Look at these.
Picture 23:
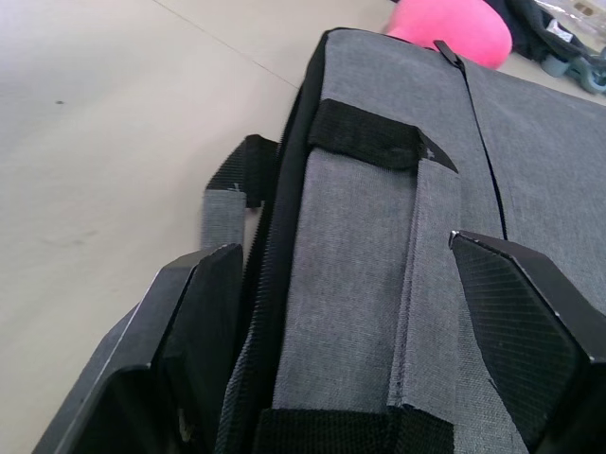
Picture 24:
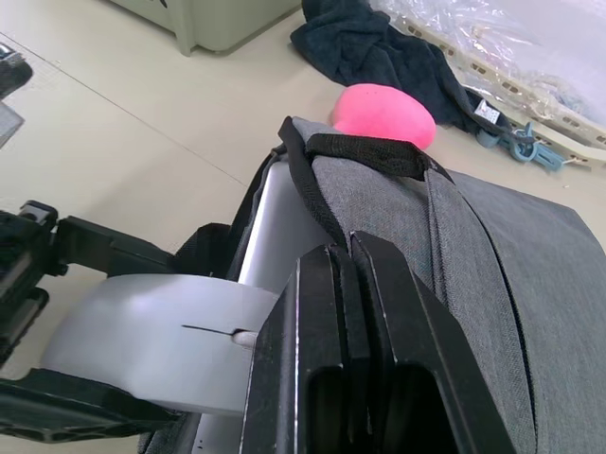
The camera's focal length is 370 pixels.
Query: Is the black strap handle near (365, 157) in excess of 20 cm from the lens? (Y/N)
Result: N
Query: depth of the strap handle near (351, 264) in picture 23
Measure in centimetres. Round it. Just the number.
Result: 12
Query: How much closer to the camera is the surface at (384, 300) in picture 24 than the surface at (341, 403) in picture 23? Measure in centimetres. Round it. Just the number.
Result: 3
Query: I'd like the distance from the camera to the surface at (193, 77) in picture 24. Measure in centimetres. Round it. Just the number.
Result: 37
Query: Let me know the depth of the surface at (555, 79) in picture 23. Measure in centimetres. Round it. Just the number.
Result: 36
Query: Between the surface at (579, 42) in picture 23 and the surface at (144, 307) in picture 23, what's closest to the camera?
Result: surface at (144, 307) in picture 23
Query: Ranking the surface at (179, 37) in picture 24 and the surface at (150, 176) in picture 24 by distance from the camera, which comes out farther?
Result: surface at (179, 37) in picture 24
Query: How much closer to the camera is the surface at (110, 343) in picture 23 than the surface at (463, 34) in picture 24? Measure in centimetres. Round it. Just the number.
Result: 38
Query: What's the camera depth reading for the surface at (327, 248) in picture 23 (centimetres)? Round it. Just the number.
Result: 12
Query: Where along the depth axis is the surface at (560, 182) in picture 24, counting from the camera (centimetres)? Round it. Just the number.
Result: 40
